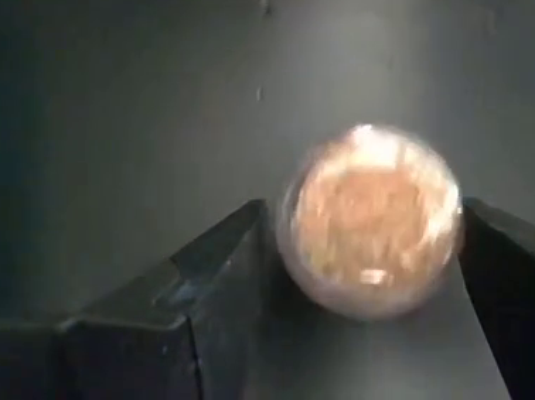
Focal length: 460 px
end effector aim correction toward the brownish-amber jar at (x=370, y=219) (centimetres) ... 0.1 to the right, 0.6 up
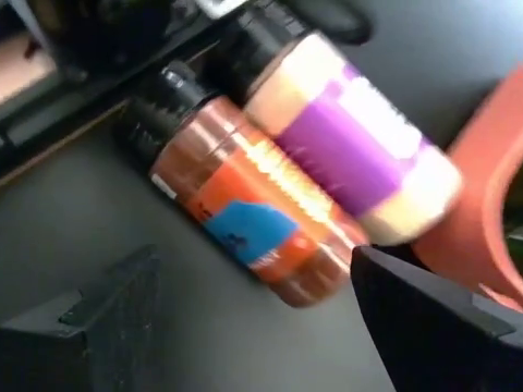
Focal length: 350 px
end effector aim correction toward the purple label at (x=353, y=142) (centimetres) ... 4.7 to the right, 2.8 up
